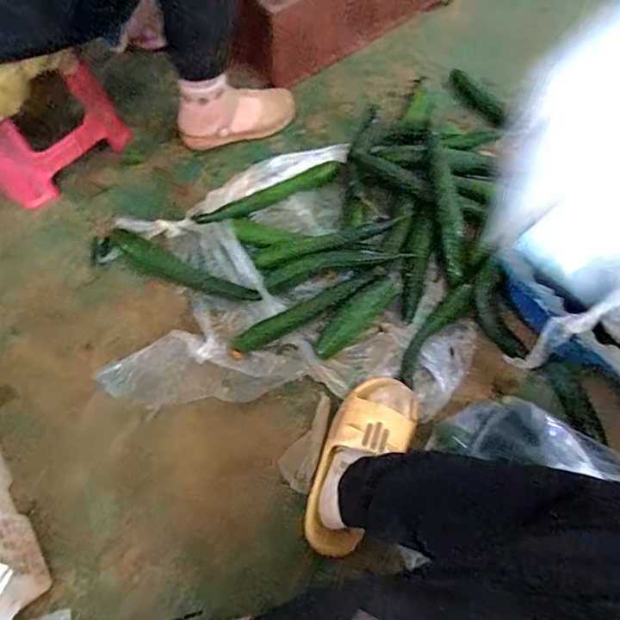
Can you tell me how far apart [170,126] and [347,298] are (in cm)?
52.7

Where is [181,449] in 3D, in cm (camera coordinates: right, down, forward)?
(-19.0, 20.6, 72.2)

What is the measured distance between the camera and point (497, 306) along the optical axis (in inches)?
30.24

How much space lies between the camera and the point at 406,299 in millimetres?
793

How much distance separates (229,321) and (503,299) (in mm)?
437

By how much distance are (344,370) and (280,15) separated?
2.206 feet

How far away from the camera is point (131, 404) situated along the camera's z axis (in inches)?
29.20

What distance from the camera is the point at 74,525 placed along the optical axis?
0.688 meters

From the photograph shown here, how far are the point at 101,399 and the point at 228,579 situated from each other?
319 millimetres

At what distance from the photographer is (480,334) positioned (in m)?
0.773

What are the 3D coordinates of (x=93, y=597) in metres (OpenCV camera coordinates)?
(-0.286, 0.380, 0.648)

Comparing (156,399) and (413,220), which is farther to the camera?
(413,220)

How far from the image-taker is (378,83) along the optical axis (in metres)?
1.026

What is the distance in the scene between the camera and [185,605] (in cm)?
63.7

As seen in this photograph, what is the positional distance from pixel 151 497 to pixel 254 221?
0.472 m

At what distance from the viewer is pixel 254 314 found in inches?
31.78

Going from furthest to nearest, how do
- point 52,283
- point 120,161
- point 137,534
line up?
point 120,161
point 52,283
point 137,534

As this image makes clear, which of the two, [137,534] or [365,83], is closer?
[137,534]

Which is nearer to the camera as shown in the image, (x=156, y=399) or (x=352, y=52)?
(x=156, y=399)

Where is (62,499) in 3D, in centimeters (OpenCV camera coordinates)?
(-35.4, 27.0, 70.0)

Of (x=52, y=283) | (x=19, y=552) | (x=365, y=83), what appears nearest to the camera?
(x=19, y=552)

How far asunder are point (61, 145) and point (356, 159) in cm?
52.7

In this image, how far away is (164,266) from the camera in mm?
838
